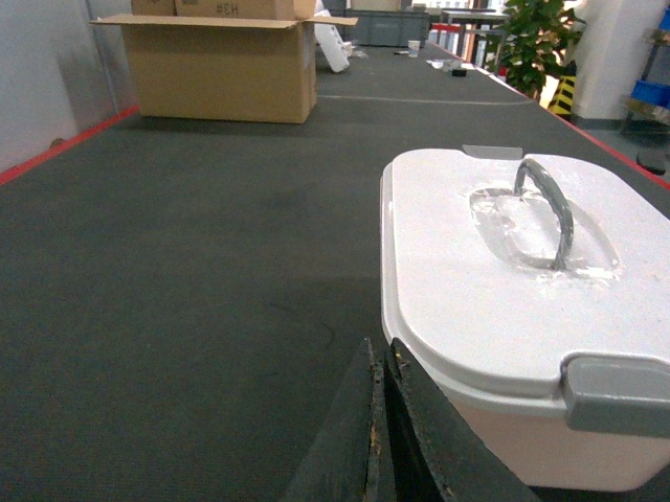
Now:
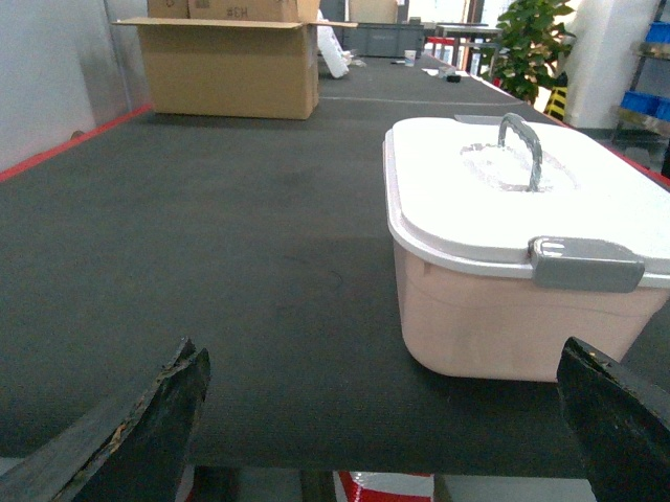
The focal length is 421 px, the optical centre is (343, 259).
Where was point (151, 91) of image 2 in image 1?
[137, 93]
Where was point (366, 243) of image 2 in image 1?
[362, 284]
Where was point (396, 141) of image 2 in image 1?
[395, 188]
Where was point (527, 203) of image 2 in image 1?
[554, 290]
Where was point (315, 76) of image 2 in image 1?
[312, 76]
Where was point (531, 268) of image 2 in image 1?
[565, 407]
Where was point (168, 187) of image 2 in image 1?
[147, 210]
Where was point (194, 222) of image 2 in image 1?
[172, 256]
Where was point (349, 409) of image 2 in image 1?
out of view
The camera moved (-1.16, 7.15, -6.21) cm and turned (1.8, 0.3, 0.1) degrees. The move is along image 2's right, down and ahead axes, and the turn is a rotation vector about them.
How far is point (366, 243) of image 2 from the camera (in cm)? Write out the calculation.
In image 1: (362, 284)
Lens distortion: small
Corrected for the turn = (362, 284) rotated by (-1.8, -0.3, -0.1) degrees = (360, 297)
Parallax in y = 297 - 243 = 54 px
Pixels from centre = 297 - 259 = 38 px
Depth = (focal length * move down - pixels from centre * move ahead) / parallax = (421 * 7.15 - 38 * (-6.21)) / 54 = (3010.15 - (-235.98)) / 54 = 3246.13 / 54 = 60.1 cm
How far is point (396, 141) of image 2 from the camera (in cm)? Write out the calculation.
In image 1: (395, 188)
Lens distortion: small
Corrected for the turn = (395, 188) rotated by (-1.8, -0.3, -0.1) degrees = (392, 201)
Parallax in y = 201 - 141 = 60 px
Pixels from centre = 201 - 259 = -58 px
Depth = (focal length * move down - pixels from centre * move ahead) / parallax = (421 * 7.15 - (-58) * (-6.21)) / 60 = (3010.15 - 360.18) / 60 = 2649.97 / 60 = 44.2 cm
